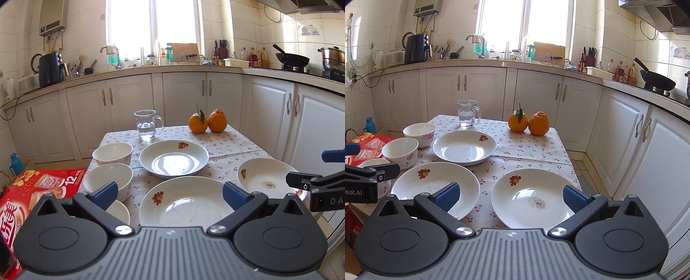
Range to point (x=516, y=78) (centimeters)?

around 121.7 cm

Could you estimate how far the cloth-covered bench at (x=530, y=148) is from the camera (centimeters)?

around 52.3 cm

need distance the cloth-covered bench at (x=530, y=148) to point (x=589, y=93)
In centimeters, please.

around 103.6 cm

Is point (x=424, y=201) or is point (x=427, y=69) the farther one from the camera?

point (x=427, y=69)

